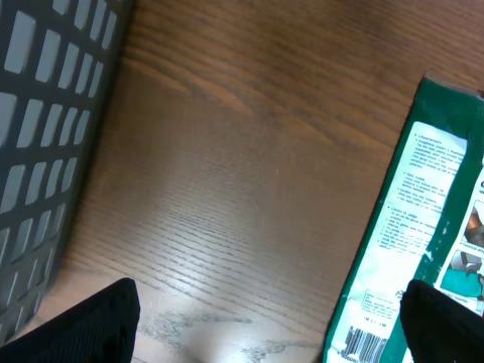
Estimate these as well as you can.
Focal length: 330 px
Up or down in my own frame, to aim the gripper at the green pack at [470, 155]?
Down
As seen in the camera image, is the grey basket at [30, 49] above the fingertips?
Yes
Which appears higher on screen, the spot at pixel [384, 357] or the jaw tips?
The jaw tips
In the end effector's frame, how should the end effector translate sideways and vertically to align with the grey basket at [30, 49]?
11.0 cm left / 6.1 cm up
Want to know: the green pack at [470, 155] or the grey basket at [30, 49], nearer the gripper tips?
The grey basket
